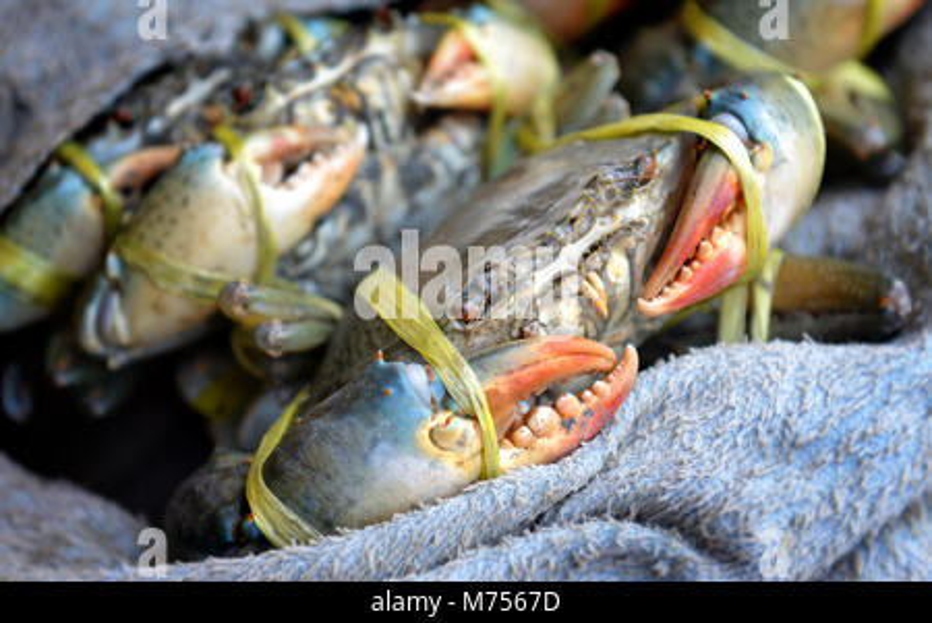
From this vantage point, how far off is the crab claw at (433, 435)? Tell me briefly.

Seen from the camera, the crab claw at (433, 435) lies at a depth of 12.2 in.

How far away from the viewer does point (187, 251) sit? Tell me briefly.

Along the camera's viewing axis, point (187, 251) is 15.3 in out.

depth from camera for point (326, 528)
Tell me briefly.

Point (326, 528) has a depth from the camera of 12.4 in.

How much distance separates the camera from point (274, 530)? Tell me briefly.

The range from the camera to point (274, 530) is 12.6 in.

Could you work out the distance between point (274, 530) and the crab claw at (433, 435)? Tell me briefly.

Point (274, 530) and the crab claw at (433, 435) are 1.8 in apart.

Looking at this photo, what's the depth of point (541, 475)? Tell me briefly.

The z-distance from the camera to point (541, 475) is 12.3 in.

